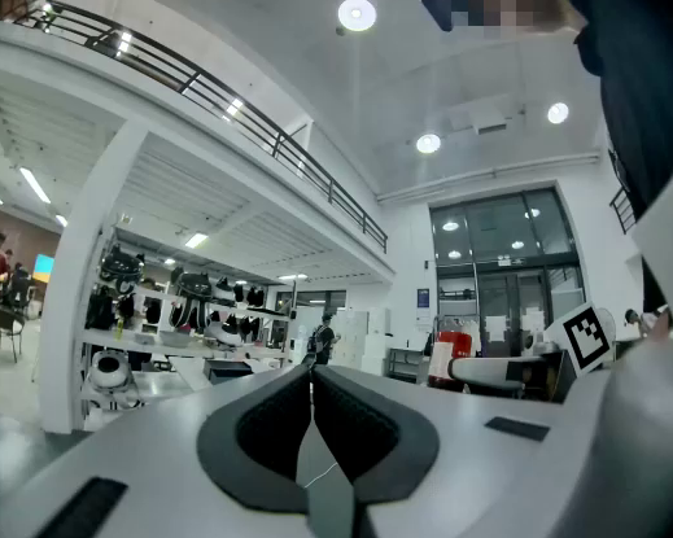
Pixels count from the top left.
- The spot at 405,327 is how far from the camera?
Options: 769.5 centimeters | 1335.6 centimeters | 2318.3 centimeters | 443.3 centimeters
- 443.3 centimeters
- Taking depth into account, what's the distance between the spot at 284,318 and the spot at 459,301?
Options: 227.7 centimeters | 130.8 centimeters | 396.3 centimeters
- 396.3 centimeters
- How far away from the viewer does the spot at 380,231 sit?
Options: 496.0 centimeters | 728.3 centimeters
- 496.0 centimeters
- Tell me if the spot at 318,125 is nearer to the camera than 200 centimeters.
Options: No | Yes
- No
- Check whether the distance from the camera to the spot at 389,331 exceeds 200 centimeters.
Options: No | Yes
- Yes
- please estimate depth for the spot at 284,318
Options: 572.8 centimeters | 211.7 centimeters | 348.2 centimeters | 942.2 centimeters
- 211.7 centimeters
